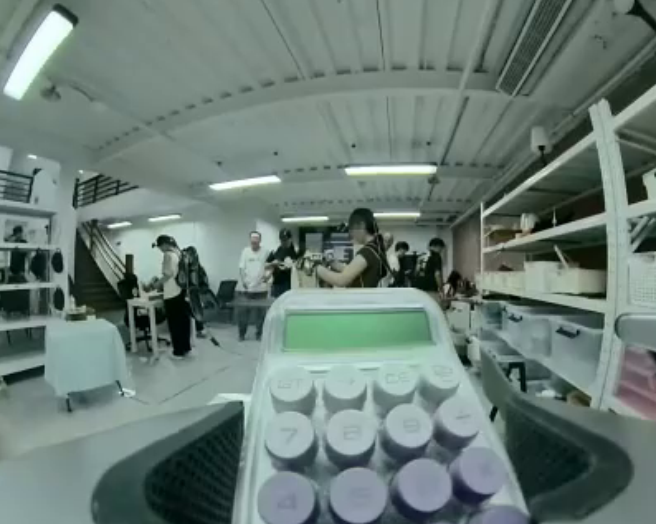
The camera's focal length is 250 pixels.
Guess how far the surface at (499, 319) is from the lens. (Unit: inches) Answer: Roughly 78.6 inches.
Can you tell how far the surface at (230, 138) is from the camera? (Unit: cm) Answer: Roughly 323.3 centimeters.
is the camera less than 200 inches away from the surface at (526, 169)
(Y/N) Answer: Y.
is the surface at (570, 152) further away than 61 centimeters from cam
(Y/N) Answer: Y.
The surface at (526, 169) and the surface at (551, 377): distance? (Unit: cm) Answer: Roughly 305.7 centimeters.
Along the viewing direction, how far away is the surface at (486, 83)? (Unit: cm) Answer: Roughly 165.4 centimeters.
